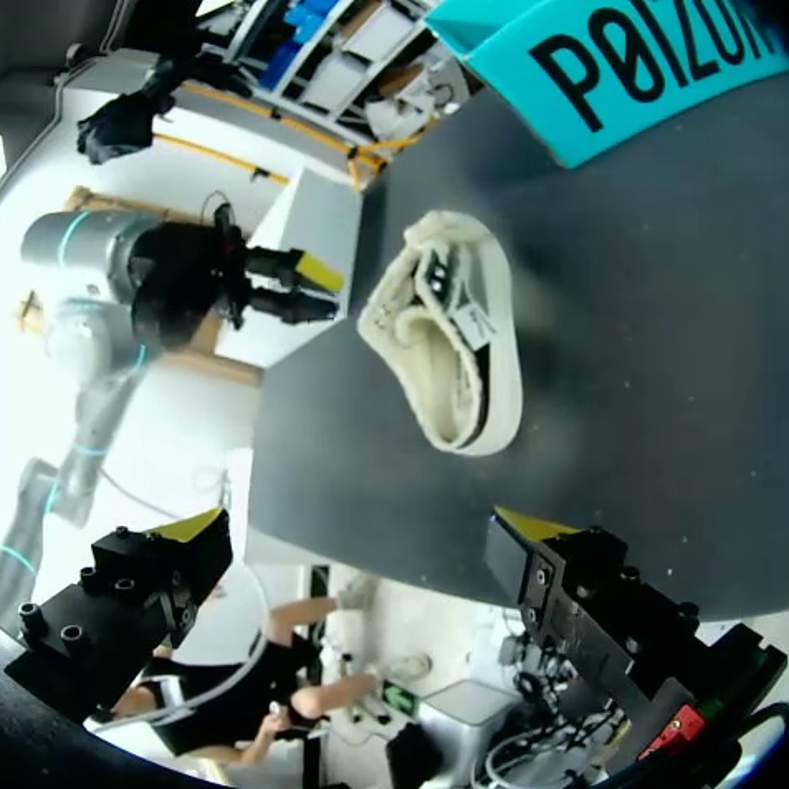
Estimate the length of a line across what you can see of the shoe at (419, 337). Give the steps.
Real span ≈ 12.8 cm
Edge pixels: (367, 343), (514, 327)
Span in the image = sqrt((514 - 367)^2 + (343 - 327)^2) = 148 px
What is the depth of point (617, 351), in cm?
20.0
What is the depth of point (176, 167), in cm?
152.1
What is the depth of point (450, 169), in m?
0.410
